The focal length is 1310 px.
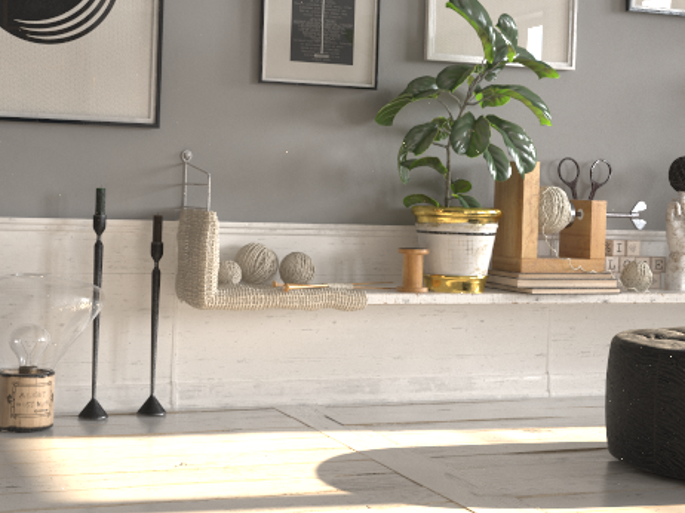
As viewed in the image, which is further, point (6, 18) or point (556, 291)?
point (556, 291)

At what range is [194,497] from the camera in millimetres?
3034

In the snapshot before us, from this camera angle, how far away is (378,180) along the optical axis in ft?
14.5

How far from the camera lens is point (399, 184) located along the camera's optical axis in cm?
445

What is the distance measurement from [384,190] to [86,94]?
3.47ft

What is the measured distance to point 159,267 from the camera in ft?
13.6

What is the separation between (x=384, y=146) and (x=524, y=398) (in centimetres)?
102

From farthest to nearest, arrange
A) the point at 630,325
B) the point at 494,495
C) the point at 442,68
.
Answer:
the point at 630,325 → the point at 442,68 → the point at 494,495

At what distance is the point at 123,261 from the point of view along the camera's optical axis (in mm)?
4115

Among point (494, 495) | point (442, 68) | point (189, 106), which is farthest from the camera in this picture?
point (442, 68)

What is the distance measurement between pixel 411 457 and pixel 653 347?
704 millimetres

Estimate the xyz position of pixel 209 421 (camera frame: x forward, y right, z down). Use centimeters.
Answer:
(398, -40, 50)

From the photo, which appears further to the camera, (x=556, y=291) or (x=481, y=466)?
(x=556, y=291)

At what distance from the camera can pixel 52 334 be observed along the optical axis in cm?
364

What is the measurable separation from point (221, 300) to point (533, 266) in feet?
3.59

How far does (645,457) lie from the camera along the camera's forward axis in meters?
3.40

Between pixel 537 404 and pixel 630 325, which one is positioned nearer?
pixel 537 404

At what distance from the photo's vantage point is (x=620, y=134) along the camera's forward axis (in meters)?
4.77

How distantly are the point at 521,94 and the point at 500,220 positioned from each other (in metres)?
0.53

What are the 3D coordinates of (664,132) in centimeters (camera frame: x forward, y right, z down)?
(484, 119, -46)

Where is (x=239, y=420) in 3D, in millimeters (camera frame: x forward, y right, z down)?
(4019, -313, 496)

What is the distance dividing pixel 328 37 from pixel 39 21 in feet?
3.09

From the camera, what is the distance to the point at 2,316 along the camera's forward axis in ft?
11.7
